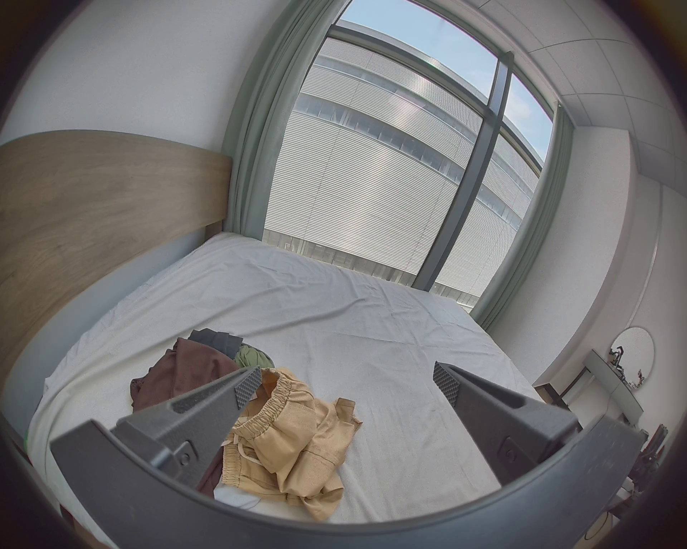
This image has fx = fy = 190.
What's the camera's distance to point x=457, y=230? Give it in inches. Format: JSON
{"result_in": 51.5}
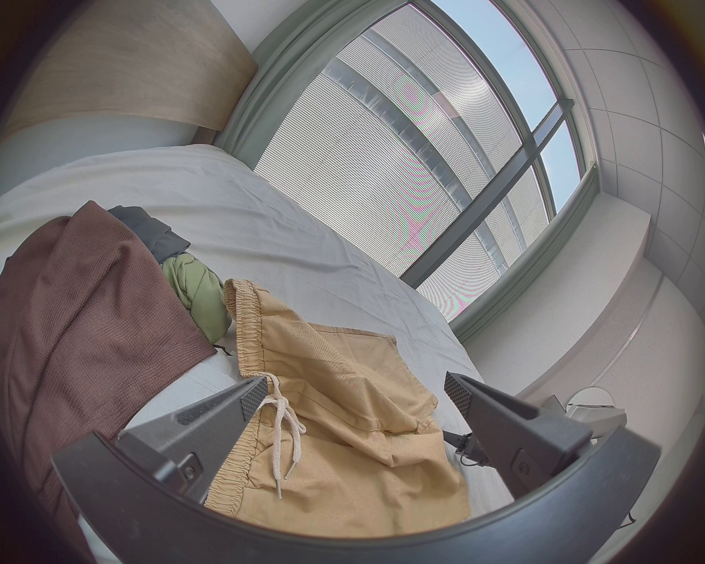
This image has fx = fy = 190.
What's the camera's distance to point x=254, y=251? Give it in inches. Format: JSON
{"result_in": 15.5}
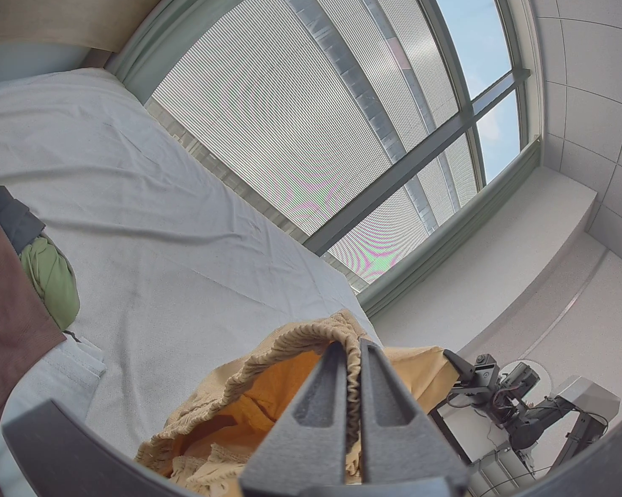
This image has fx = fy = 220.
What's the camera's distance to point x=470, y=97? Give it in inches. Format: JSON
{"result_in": 47.8}
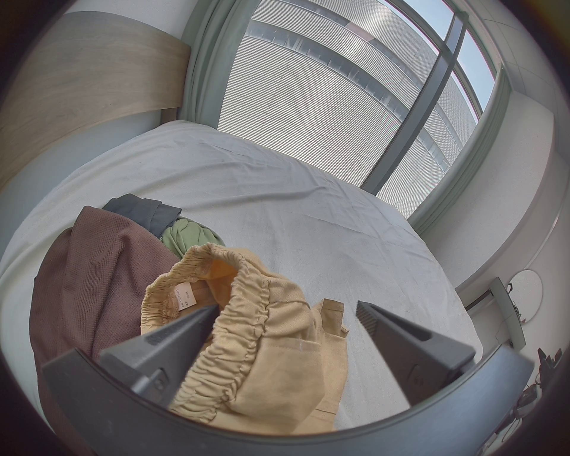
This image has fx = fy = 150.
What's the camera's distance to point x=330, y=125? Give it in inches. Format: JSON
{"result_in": 38.2}
